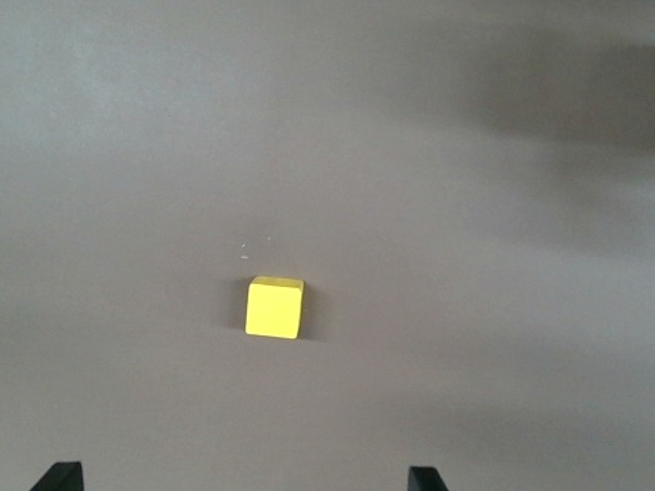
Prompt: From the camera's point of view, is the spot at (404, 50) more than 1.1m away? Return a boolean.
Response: False

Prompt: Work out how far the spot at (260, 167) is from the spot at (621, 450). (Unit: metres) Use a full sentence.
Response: The distance of the spot at (260, 167) from the spot at (621, 450) is about 0.475m.

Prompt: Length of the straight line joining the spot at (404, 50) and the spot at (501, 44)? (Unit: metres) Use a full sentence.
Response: From the spot at (404, 50) to the spot at (501, 44) it is 0.090m.

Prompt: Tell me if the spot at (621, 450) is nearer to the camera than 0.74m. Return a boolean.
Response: True

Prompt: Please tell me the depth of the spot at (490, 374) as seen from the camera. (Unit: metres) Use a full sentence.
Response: From where the picture was taken, the spot at (490, 374) is about 0.576m away.

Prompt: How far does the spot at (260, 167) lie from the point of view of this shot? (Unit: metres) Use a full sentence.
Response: From the viewpoint of this photo, the spot at (260, 167) is 0.556m away.

